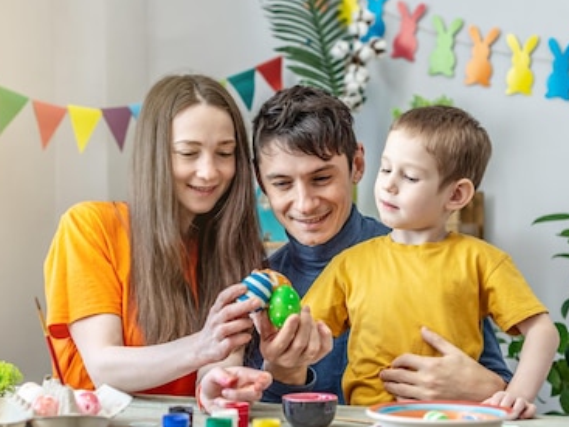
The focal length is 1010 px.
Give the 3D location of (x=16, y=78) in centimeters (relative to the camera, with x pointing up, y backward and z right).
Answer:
(47, -347, -93)

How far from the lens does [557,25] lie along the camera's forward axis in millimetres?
3546

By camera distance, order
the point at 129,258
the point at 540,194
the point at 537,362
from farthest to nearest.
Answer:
the point at 540,194, the point at 129,258, the point at 537,362

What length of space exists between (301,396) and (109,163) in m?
2.33

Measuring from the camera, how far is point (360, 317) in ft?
6.00

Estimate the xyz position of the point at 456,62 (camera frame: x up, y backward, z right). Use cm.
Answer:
(54, -363, 61)

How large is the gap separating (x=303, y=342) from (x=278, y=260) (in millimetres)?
594

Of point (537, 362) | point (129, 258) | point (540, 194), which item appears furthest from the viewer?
point (540, 194)

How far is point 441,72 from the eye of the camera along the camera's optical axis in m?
3.64

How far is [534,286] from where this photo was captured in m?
3.57

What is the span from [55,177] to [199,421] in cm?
229

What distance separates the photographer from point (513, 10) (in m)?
3.59

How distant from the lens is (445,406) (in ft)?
4.69

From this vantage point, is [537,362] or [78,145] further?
[78,145]

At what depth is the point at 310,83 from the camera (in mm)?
3629

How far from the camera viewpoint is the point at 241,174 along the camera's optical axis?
82.8 inches

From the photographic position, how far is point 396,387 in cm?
171

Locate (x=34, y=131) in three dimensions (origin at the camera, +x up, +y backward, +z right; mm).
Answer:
(292, -3571, -887)

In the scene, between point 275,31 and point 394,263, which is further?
point 275,31

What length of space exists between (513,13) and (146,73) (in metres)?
1.42

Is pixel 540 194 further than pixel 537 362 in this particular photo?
Yes

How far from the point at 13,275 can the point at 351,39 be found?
1.46 metres

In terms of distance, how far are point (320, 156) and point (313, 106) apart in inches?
4.4
